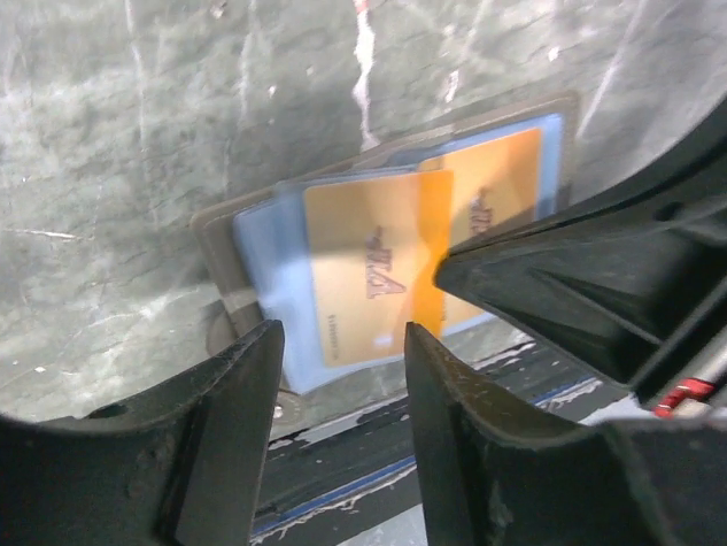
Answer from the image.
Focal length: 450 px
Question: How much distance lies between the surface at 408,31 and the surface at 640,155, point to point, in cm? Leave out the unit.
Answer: 15.8

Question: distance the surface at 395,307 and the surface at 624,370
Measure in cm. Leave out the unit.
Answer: 8.8

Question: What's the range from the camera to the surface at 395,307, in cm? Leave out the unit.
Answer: 18.9

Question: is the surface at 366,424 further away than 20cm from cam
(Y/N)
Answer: Y

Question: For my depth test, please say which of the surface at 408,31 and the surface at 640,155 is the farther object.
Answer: surface at 640,155

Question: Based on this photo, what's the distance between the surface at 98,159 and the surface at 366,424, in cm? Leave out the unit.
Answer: 18.3

